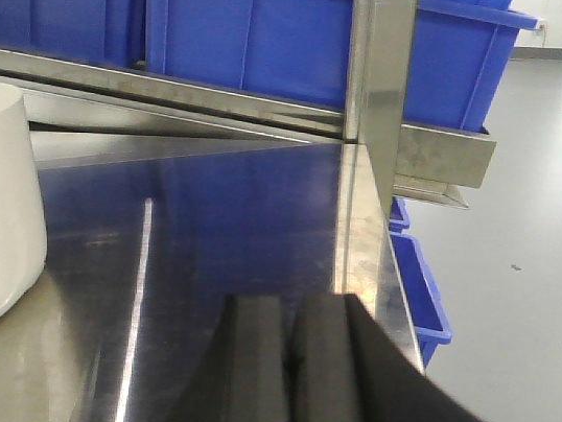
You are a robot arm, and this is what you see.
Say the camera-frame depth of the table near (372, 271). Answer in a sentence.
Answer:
It's 35.2 centimeters away.
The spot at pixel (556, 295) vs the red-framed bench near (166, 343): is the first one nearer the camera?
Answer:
I can't find the red-framed bench in this picture.
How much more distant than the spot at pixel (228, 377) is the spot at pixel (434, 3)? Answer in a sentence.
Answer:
It's 48.8 centimeters farther away.
